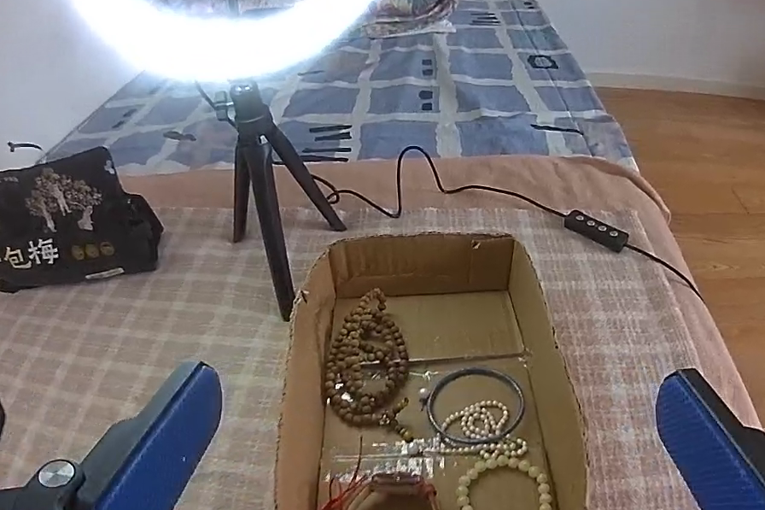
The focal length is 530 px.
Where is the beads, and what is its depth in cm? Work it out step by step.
Pixel: (366, 361)
Opposite edges: (325, 356), (410, 361)
Span in pixels = sqrt((410 - 325)^2 + (361 - 356)^2) = 85 px
Actual span ≈ 6.7 cm
Depth = focal length * actual span / span in pixels = 530 * 6.7 / 85 = 41.8 cm
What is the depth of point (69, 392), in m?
0.36
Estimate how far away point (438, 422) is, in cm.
35.7
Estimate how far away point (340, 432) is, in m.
0.35
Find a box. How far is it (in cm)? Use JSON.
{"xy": [294, 413], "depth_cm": 31.3}
